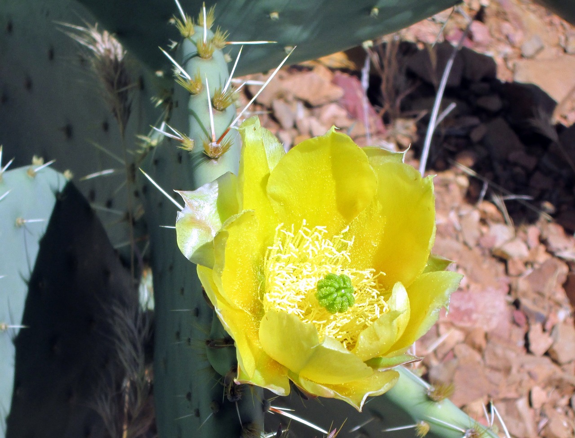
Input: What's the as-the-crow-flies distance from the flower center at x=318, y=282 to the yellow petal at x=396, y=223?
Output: Roughly 0.026 m.
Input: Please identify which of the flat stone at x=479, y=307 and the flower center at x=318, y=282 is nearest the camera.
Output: The flower center.
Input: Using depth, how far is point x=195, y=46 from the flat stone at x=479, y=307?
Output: Roughly 0.210 m.
